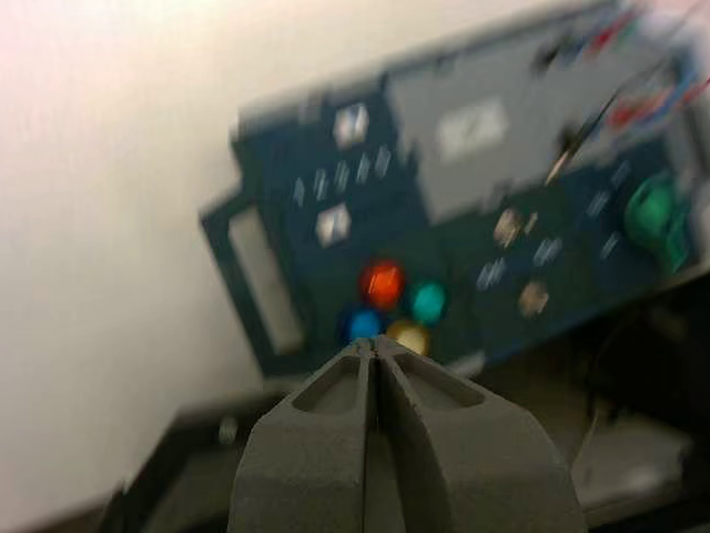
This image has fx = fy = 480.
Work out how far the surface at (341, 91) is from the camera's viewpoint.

The surface at (341, 91) sits 31.1 cm from the camera.

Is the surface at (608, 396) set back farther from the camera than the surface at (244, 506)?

yes

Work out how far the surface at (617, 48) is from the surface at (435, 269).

As the crow flies, the surface at (617, 48) to the surface at (435, 269) is 21.0 cm.

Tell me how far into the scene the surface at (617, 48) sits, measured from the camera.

The distance from the camera to the surface at (617, 48) is 35.0 cm.

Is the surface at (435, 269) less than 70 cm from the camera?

yes

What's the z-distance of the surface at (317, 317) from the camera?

The picture puts the surface at (317, 317) at a depth of 31.6 cm.

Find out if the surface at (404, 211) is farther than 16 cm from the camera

yes

